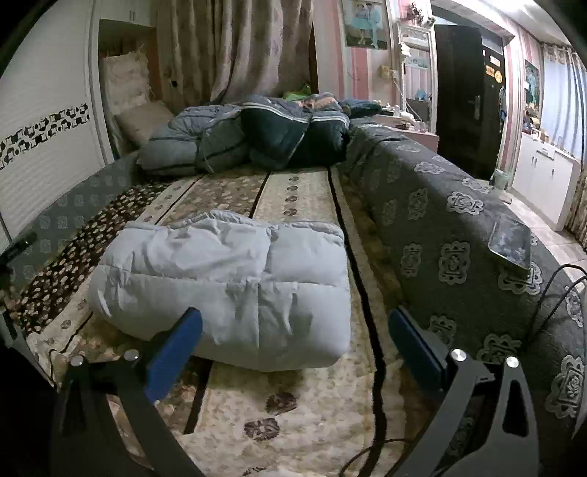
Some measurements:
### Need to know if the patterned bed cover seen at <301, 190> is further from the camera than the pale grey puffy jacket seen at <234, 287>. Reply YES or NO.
YES

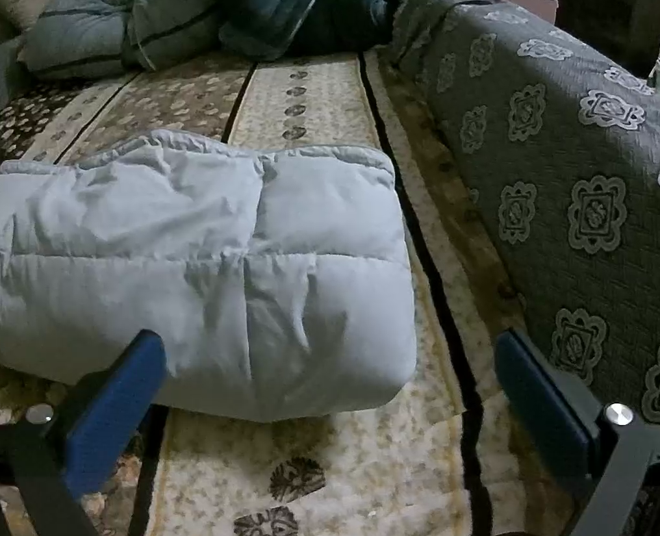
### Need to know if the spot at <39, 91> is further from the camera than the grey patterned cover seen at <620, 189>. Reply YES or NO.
YES

